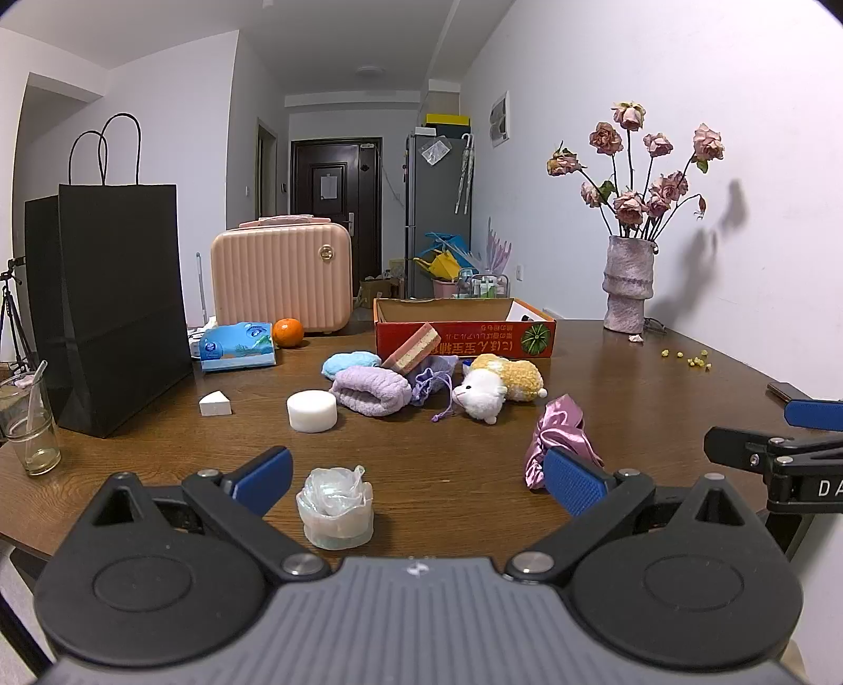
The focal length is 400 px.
Would you mind estimating how wide the lilac rolled towel at pixel <370, 390> is?
(1) 6.2 cm (2) 13.0 cm (3) 9.0 cm
1
please estimate depth for the black paper bag at pixel <116, 311>
(1) 41.1 cm (2) 129.4 cm (3) 72.9 cm
1
How far is the tissue pack at pixel <238, 346> to the white round block at pixel <312, 412>?
(1) 77.3 cm (2) 26.3 cm (3) 45.1 cm (4) 15.4 cm
2
Which is the more distant of the orange cardboard box at pixel <463, 336> and the purple drawstring pouch at pixel <433, 380>?
(1) the orange cardboard box (2) the purple drawstring pouch
1
How long is the lilac rolled towel at pixel <370, 390>?
(1) 80.2 cm (2) 20.8 cm (3) 10.6 cm (4) 40.9 cm
3
